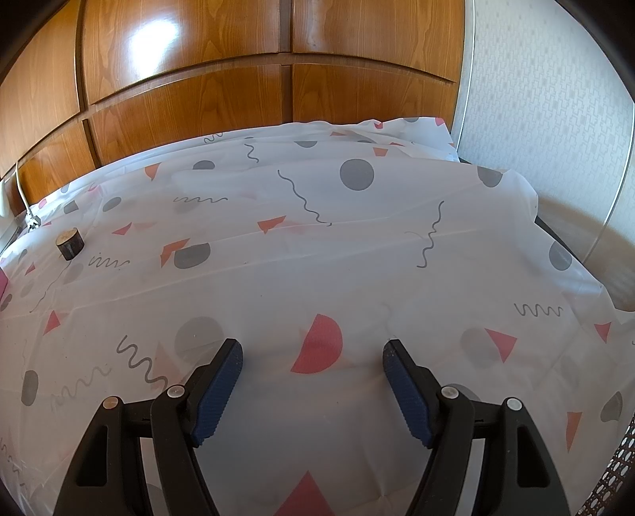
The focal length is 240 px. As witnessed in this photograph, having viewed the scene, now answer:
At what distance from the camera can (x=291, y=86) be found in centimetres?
32.7

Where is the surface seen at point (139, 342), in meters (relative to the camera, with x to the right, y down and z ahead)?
(-0.105, 0.040, 0.118)

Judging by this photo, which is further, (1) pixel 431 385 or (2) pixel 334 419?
(2) pixel 334 419

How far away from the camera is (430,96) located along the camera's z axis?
369mm

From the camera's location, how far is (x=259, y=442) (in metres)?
0.087

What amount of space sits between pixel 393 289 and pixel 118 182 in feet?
1.181

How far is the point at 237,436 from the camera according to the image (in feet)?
0.287

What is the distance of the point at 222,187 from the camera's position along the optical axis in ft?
0.808

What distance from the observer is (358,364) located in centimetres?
11.5

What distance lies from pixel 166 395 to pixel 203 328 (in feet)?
0.210

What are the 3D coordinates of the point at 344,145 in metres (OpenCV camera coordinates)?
(0.043, -0.173, 0.286)

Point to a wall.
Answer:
[556, 119]

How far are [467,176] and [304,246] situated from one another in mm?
168

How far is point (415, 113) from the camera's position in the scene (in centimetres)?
39.5

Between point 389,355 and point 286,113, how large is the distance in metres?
0.426

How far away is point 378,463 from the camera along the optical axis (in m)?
0.080

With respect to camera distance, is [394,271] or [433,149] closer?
[394,271]

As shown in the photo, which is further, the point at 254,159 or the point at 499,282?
the point at 254,159
